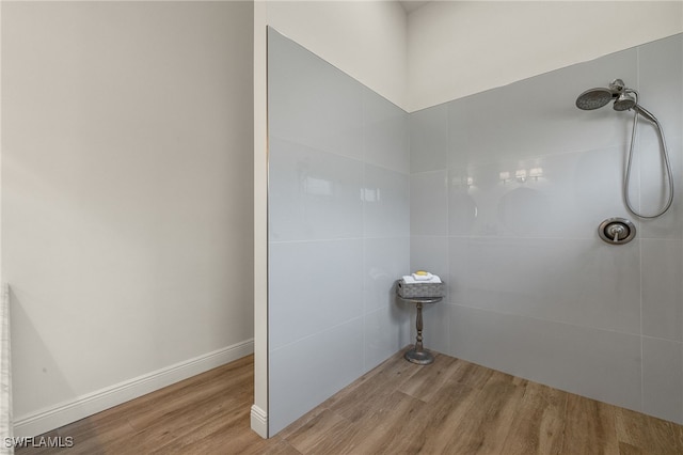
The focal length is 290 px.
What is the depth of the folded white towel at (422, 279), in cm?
204.3
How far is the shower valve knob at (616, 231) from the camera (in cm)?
153.2
